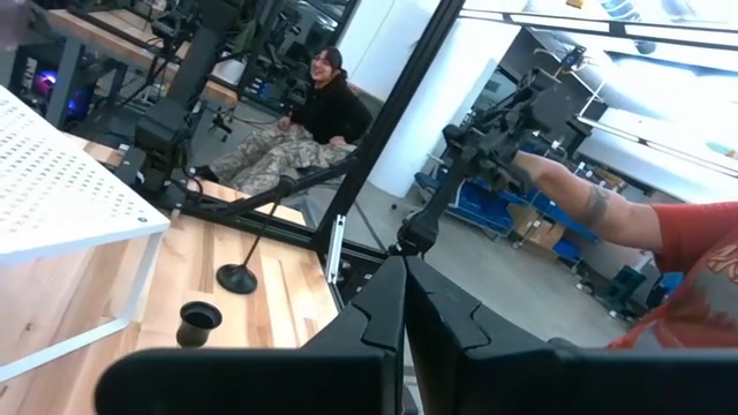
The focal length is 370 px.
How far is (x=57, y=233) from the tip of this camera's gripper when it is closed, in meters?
0.369

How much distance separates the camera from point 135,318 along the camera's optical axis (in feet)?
1.626

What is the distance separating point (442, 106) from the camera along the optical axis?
4481 millimetres

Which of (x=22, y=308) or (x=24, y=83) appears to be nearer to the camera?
(x=22, y=308)

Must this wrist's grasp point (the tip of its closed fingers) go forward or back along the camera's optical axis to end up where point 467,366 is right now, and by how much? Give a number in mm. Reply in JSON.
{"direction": "back", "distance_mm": 53}

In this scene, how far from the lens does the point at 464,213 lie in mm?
5380

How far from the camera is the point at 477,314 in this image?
70 mm

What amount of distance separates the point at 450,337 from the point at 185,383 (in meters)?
0.043

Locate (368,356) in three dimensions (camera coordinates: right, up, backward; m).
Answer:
(0.000, -0.014, -0.035)

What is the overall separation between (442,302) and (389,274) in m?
0.019

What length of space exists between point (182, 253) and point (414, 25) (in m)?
4.038

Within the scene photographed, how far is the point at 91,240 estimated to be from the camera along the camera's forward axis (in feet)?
1.150

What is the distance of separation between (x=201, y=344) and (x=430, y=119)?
447.4cm

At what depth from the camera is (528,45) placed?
15.393 ft

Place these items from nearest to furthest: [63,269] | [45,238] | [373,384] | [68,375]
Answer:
[373,384], [45,238], [68,375], [63,269]

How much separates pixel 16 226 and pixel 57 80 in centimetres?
186.3

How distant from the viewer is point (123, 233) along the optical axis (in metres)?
0.378

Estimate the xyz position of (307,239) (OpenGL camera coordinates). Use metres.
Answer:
(-0.156, -0.068, -0.909)

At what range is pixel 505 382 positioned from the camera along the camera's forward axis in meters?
0.044

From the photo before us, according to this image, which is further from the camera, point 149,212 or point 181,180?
point 181,180

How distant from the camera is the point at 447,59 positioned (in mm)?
4297

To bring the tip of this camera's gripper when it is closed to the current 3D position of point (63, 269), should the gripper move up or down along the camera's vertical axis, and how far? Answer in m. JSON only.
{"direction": "down", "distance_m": 0.060}

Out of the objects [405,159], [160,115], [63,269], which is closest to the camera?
[63,269]

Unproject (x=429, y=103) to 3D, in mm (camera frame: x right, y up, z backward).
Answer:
(690, 1287, -4456)

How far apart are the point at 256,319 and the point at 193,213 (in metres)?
0.298

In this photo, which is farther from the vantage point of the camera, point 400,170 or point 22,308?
point 400,170

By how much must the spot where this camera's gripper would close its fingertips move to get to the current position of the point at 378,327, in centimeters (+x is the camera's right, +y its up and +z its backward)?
(-0.9, -0.1, 4.5)
